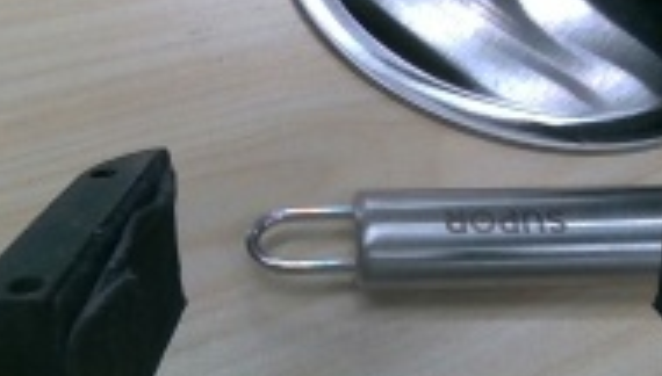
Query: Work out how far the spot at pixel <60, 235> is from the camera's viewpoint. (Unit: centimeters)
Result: Looks like 8.0 cm.
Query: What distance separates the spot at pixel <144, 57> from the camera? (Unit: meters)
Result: About 0.189 m.
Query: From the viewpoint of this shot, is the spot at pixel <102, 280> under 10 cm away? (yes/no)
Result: yes
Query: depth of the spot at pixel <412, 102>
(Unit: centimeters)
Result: Roughly 18.5 cm from the viewpoint.
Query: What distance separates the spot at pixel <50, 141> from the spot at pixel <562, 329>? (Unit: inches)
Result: roughly 4.7 in
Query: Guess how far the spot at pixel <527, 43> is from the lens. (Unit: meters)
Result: That's 0.196 m.
